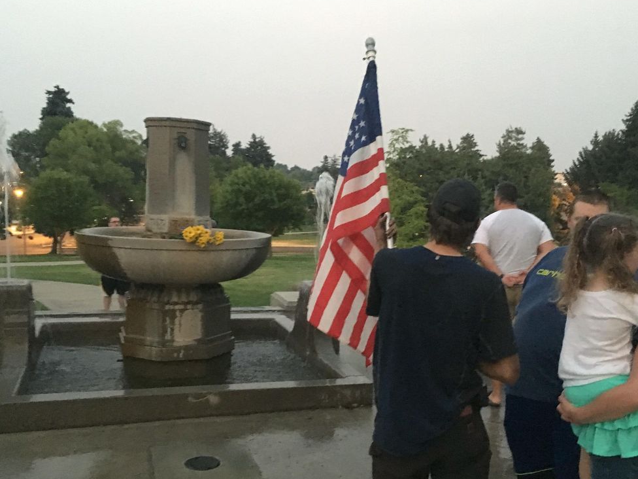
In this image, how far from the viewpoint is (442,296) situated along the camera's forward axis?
222 cm

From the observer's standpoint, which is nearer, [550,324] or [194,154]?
[550,324]

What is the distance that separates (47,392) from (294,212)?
3428 centimetres

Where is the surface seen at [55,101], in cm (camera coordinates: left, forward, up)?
(2928, 6722, 1528)

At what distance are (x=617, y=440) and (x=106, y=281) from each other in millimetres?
7738

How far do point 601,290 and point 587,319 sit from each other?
0.13 m

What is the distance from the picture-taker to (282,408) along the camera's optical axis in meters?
5.12

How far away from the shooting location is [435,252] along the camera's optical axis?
2.33 metres

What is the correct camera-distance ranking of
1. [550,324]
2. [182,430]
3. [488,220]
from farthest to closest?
[488,220], [182,430], [550,324]

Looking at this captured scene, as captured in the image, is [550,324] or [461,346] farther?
[550,324]

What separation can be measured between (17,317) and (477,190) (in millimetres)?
4896

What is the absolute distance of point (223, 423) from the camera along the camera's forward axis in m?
4.84

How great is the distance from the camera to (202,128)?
646 cm

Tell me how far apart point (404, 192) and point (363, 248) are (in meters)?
30.2

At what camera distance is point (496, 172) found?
44.9 m

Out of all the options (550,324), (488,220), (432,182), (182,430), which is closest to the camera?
(550,324)

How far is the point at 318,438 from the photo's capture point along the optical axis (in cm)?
461

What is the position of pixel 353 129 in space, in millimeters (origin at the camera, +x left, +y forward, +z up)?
(-211, 3681, 672)

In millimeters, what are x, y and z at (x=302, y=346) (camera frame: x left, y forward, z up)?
(177, 6640, -1183)

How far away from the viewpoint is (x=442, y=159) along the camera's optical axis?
41662 mm

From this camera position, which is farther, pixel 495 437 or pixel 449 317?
pixel 495 437

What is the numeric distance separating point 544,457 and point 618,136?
5256 cm

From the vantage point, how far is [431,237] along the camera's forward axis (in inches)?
92.9
